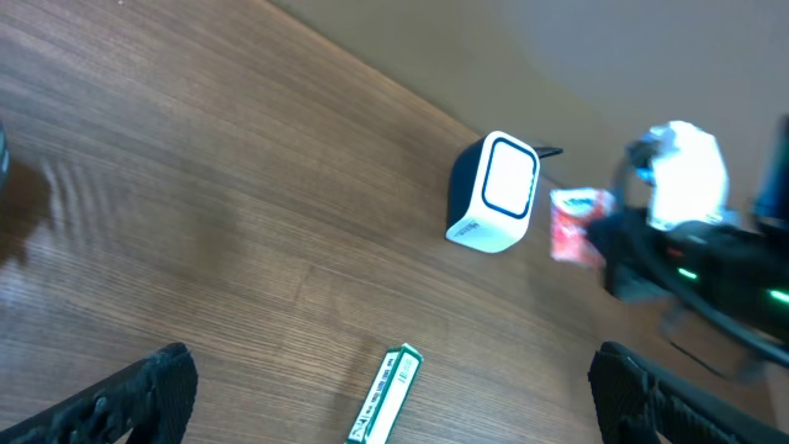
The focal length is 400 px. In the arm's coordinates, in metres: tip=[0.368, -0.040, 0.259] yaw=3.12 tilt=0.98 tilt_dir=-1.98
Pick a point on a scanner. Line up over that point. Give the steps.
Scanner: pixel (496, 191)
Spot straight below the gripper: (219, 388)
Offset right in the picture ≈ 0.247 m
Offset up in the picture ≈ 0.210 m
Picture right, in the arm's axes = (cos(yaw), sin(yaw)) = (cos(3.12), sin(3.12)) = (-1.000, 0.022)
Picture up, in the arm's axes = (-sin(yaw), cos(yaw)) = (-0.022, -1.000)
Move = offset right · picture right + offset up · picture up = 0.247 · (-1.000, 0.022) + 0.210 · (-0.022, -1.000) = (-0.252, -0.205) m
Target = tip + move = (0.368, -0.040) + (-0.252, -0.205) = (0.116, -0.245) m
Length of the move = √((-0.252)² + (-0.205)²) = 0.325 m
Already lined up (within 0.02 m)? 0.325 ≥ 0.02, so no
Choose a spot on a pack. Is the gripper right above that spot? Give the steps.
Pack: pixel (572, 225)
Spot straight below the gripper: (219, 388)
Offset right in the picture ≈ 0.286 m
Offset up in the picture ≈ 0.155 m
Picture right, in the arm's axes = (cos(yaw), sin(yaw)) = (cos(3.12), sin(3.12)) = (-1.000, 0.022)
Picture up, in the arm's axes = (-sin(yaw), cos(yaw)) = (-0.022, -1.000)
Move = offset right · picture right + offset up · picture up = 0.286 · (-1.000, 0.022) + 0.155 · (-0.022, -1.000) = (-0.289, -0.149) m
Target = tip + move = (0.368, -0.040) + (-0.289, -0.149) = (0.079, -0.189) m
Length of the move = √((-0.289)² + (-0.149)²) = 0.325 m
Lined up (within 0.02 m)? 0.325 ≥ 0.02, so no
